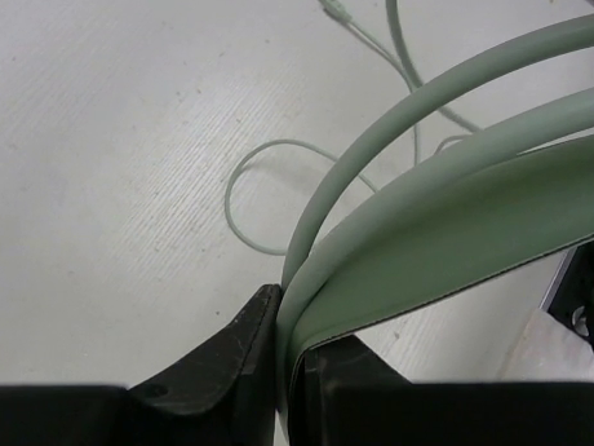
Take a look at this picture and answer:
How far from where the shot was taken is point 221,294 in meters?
0.442

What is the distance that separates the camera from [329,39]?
1.662 ft

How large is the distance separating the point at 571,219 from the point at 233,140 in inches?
15.74

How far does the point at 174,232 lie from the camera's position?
44.4cm

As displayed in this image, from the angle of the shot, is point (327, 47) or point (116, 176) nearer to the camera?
point (116, 176)

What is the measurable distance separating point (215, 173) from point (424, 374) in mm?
268

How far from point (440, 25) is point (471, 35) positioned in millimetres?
37

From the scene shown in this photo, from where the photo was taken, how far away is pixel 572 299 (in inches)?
19.73

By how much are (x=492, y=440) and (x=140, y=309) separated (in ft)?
1.399

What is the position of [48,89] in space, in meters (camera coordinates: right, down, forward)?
(-0.213, -0.114, 0.446)

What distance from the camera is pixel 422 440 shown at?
0.101ft

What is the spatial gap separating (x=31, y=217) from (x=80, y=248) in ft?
0.152

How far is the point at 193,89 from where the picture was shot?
47.0 cm

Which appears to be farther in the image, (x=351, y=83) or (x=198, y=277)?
(x=351, y=83)

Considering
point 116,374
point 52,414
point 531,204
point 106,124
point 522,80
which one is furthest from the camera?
point 522,80

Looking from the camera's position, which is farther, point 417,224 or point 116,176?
point 116,176

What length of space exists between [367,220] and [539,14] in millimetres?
579

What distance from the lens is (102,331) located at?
419mm

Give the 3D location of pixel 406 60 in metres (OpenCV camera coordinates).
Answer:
(0.112, -0.167, 0.519)

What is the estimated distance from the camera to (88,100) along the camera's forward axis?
45.1 centimetres

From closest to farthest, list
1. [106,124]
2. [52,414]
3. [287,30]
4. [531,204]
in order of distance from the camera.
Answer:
[52,414]
[531,204]
[106,124]
[287,30]

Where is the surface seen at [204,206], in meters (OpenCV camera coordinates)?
(-0.081, -0.015, 0.453)

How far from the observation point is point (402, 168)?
49.5 cm
